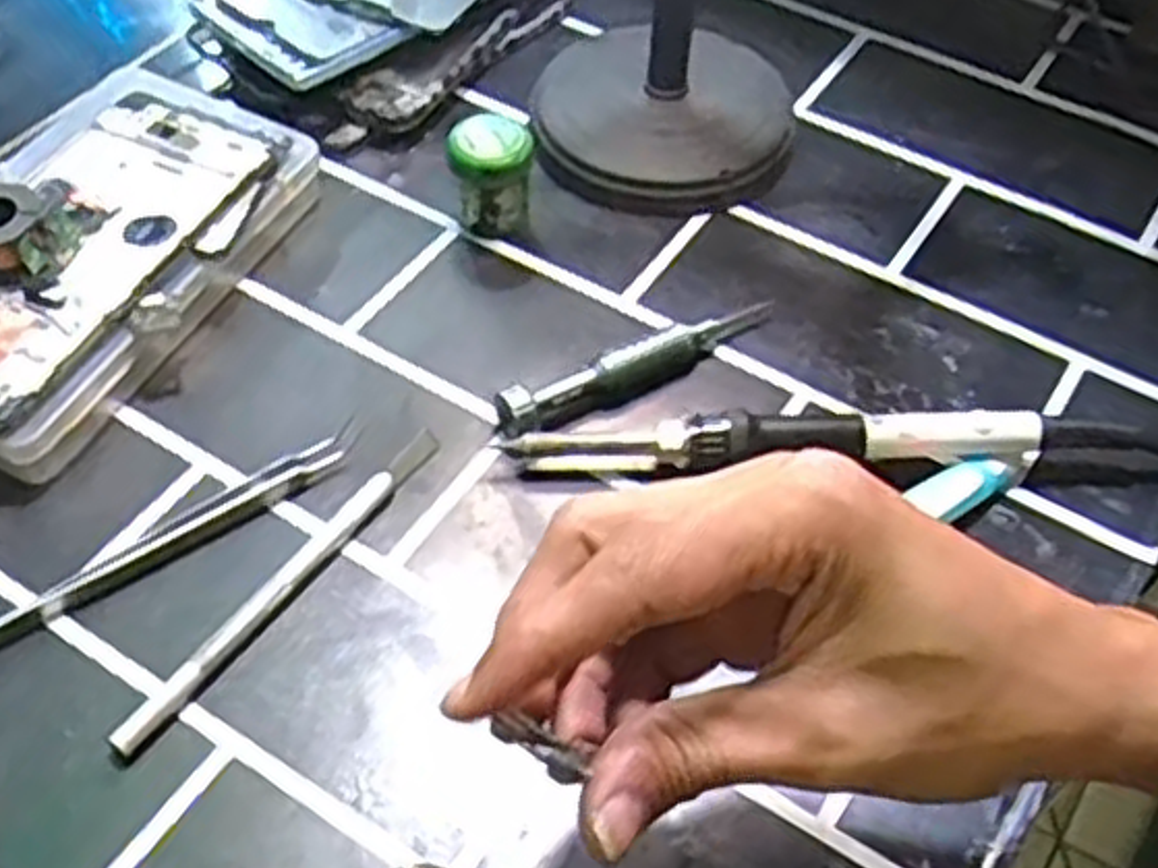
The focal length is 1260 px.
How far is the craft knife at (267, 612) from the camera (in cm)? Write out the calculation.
Edges: (114, 757), (434, 437)
Physical span across the view ≈ 13.9 cm
Span in pixels = sqrt((434 - 114)^2 + (757 - 437)^2) = 453 px
Depth = focal length * physical span / span in pixels = 1260 * 13.9 / 453 = 38.7 cm
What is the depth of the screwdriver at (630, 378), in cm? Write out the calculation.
Edges: (496, 422), (765, 320)
Physical span across the view ≈ 10.0 cm
Span in pixels = sqrt((765 - 496)^2 + (422 - 320)^2) = 288 px
Depth = focal length * physical span / span in pixels = 1260 * 10.0 / 288 = 43.8 cm
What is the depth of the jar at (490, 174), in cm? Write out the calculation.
Edges: (491, 111), (491, 239)
Physical span across the view ≈ 4.9 cm
Span in pixels = 239 - 111 = 128 px
Depth = focal length * physical span / span in pixels = 1260 * 4.9 / 128 = 48.2 cm
